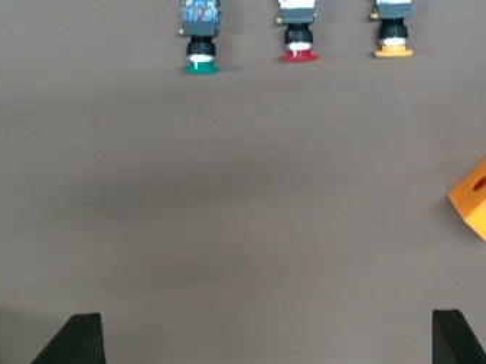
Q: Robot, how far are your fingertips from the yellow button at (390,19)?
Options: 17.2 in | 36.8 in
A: 17.2 in
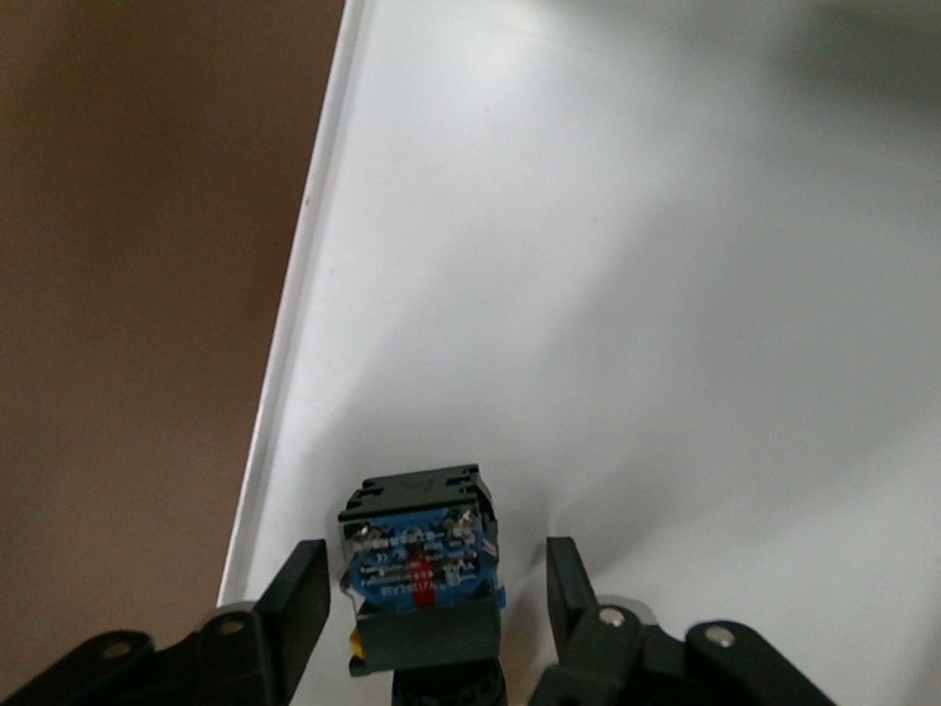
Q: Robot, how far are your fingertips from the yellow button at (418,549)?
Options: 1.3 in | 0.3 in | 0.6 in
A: 1.3 in
